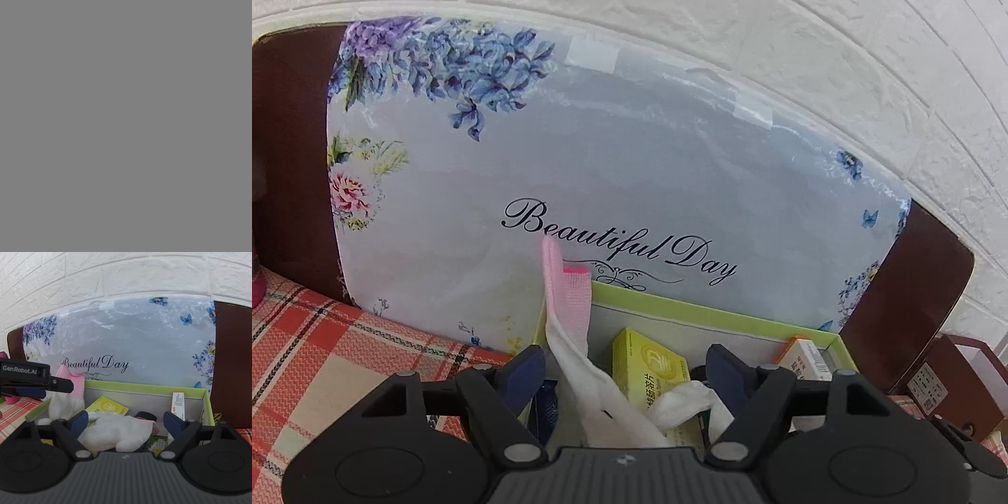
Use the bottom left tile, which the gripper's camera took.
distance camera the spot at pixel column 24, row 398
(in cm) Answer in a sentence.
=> The depth of the spot at pixel column 24, row 398 is 45.2 cm.
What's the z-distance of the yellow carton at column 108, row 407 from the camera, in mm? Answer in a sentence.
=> The distance between the lens and the yellow carton at column 108, row 407 is 283 mm.
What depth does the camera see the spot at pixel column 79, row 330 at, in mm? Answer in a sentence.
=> The z-distance from the camera to the spot at pixel column 79, row 330 is 274 mm.
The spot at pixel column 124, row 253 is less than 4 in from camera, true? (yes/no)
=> No.
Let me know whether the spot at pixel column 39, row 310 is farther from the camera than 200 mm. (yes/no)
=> Yes.
